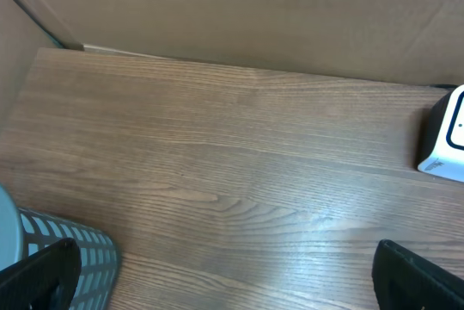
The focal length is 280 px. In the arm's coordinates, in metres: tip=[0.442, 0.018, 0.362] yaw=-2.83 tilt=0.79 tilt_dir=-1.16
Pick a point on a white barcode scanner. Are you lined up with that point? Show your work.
White barcode scanner: at (458, 155)
Going straight down, the gripper lands at: (244, 252)
Gap right in the image ≈ 0.304 m
Gap up in the image ≈ 0.130 m
Image right, in the arm's axes = (cos(yaw), sin(yaw)) = (cos(-2.83), sin(-2.83)) = (-0.952, -0.307)
Image up, in the arm's axes = (-sin(yaw), cos(yaw)) = (0.307, -0.952)
Move = gap right * image right + gap up * image up = 0.304 * (-0.952, -0.307) + 0.130 * (0.307, -0.952) = (-0.249, -0.217) m
New position = tip + move = (0.442, 0.018) + (-0.249, -0.217) = (0.193, -0.199) m
Distance to move = sqrt((-0.249)^2 + (-0.217)^2) = 0.330 m
Lined up (within 0.02 m)? 0.330 >= 0.02, so no
